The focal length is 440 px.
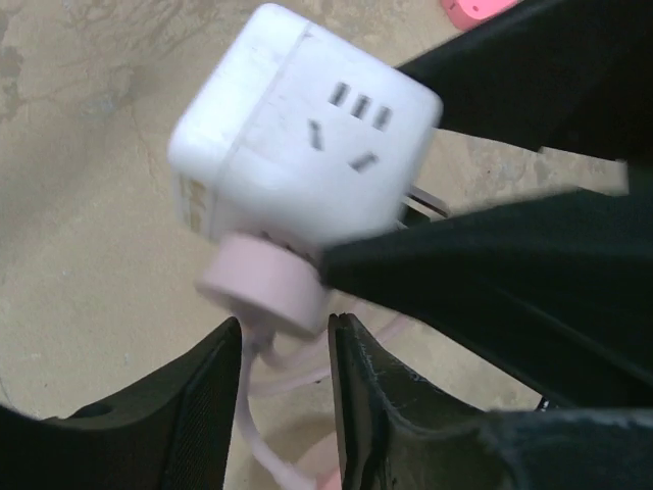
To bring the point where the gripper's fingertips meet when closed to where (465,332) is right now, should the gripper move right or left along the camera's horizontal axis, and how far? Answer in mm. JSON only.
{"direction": "right", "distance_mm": 44}

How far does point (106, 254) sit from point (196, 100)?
0.18m

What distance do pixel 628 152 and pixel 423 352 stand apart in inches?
7.78

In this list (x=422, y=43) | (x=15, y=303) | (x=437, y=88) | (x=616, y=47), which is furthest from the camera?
(x=422, y=43)

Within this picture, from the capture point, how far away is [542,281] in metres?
0.08

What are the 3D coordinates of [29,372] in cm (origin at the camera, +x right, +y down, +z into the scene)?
(-15.7, 6.7, 22.4)

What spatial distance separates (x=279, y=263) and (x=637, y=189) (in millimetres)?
72

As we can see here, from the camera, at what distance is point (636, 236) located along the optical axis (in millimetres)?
63

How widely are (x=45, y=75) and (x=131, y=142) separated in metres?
0.06

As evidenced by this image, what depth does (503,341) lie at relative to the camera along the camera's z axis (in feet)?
0.33

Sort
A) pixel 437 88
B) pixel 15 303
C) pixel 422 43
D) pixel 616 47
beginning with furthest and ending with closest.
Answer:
pixel 422 43, pixel 15 303, pixel 437 88, pixel 616 47

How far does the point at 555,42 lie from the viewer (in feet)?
0.35

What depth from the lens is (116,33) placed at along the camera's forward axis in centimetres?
27.8

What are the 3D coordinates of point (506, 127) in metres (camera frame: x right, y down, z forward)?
(0.053, -0.035, 0.131)

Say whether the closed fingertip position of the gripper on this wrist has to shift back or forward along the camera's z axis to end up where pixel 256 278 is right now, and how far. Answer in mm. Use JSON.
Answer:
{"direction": "back", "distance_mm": 42}

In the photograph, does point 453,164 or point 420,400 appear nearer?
point 420,400

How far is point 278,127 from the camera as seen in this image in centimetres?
10.4

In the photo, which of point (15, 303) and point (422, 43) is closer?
point (15, 303)

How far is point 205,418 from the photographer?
0.09m

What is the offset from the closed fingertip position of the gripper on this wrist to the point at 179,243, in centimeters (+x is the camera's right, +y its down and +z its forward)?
(-7.8, -2.6, 11.5)

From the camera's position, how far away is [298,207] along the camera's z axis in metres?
0.10

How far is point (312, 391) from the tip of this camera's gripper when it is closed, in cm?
13.7

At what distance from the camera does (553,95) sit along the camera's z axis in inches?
4.70

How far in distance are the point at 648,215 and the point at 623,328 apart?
0.03 meters

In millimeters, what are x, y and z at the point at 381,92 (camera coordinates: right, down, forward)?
(14, -39, 114)

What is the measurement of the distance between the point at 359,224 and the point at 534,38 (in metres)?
0.06

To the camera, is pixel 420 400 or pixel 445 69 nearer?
pixel 420 400
